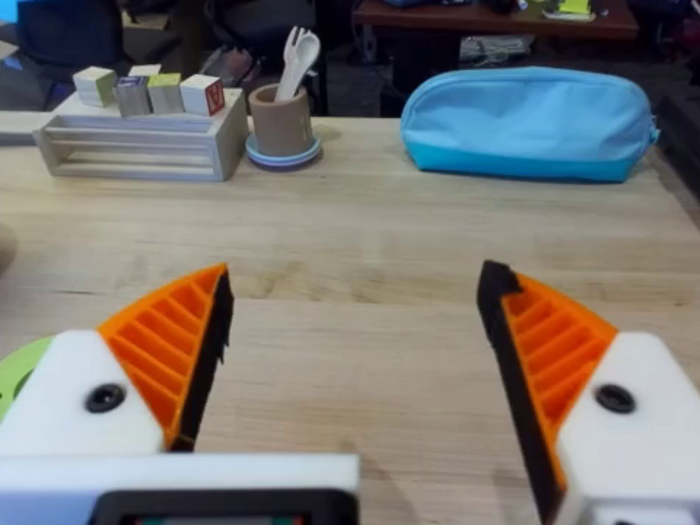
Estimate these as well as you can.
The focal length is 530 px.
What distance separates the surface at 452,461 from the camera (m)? I'd estimate 0.304 m.
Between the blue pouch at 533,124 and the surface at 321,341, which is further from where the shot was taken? The blue pouch at 533,124 is further.
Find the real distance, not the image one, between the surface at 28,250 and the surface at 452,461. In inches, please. They're about 15.1 in apart.
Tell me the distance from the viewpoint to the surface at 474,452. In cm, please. Somewhere near 30.8 cm.
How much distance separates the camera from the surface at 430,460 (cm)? 30.5 cm.
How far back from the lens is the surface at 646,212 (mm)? The depth is 486 mm.
